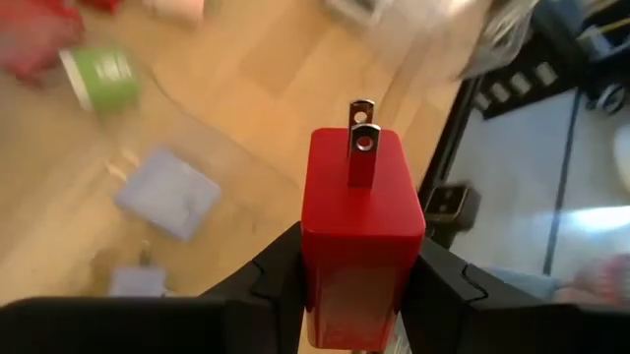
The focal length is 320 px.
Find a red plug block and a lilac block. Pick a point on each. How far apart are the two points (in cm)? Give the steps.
Red plug block: at (359, 206), depth ~ 7.5 cm
Lilac block: at (169, 192), depth ~ 21.8 cm
Offset in the image plane ~ 11.1 cm
Depth offset = 21.8 - 7.5 = 14.3 cm
Total distance = sqrt(offset in the image plane**2 + depth offset**2) = sqrt(11.1**2 + 14.3**2) = 18.1 cm
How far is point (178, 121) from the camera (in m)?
0.26
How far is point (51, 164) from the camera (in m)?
0.21
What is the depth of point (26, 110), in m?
0.21
